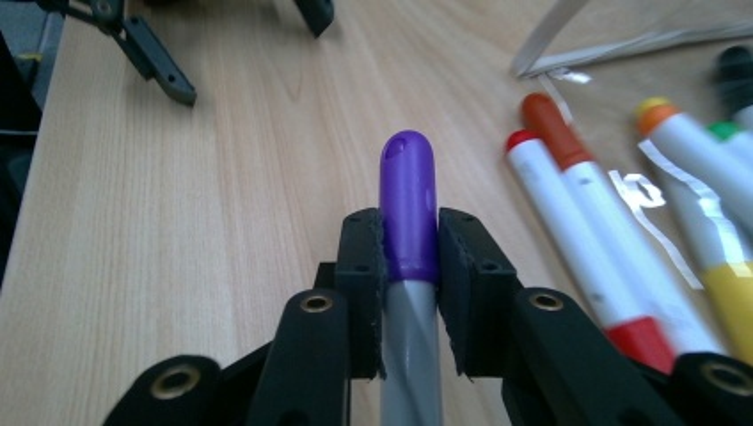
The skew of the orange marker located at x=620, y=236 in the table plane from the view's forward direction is 15°.
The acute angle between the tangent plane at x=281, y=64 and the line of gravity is 90°.
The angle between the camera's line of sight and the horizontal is 58°.
